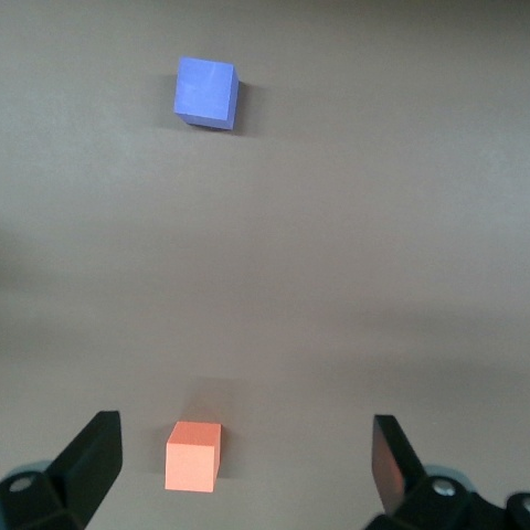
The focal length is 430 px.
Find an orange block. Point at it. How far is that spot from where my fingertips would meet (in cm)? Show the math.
Where the fingertips would meet: at (250, 422), depth ~ 16.4 cm
Orange block: at (192, 455), depth ~ 52.7 cm
Ahead = object depth - fingertip depth = 52.7 - 16.4 = 36.3 cm
Right of the fingertips ~ -9.6 cm
Down from the fingertips ~ 17.4 cm
Distance = sqrt(ahead**2 + right**2 + down**2) = sqrt(36.3**2 + (-9.6)**2 + 17.4**2) = 41.4 cm
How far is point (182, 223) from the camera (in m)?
0.54
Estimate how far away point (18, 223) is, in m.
0.54
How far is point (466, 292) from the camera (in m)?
0.55
